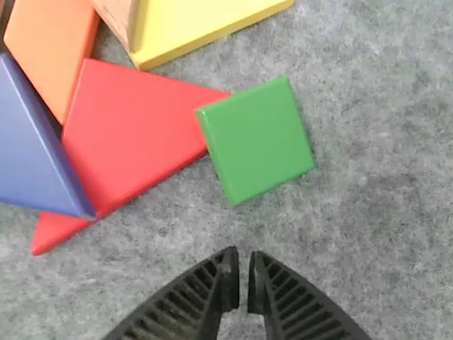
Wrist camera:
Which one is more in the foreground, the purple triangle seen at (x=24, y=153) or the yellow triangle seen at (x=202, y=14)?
purple triangle
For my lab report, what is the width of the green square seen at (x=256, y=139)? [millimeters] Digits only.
35
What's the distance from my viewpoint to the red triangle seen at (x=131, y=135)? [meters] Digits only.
0.136
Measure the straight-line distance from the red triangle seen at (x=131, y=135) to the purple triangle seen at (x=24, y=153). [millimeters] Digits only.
32
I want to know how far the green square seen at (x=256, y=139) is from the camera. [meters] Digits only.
0.135
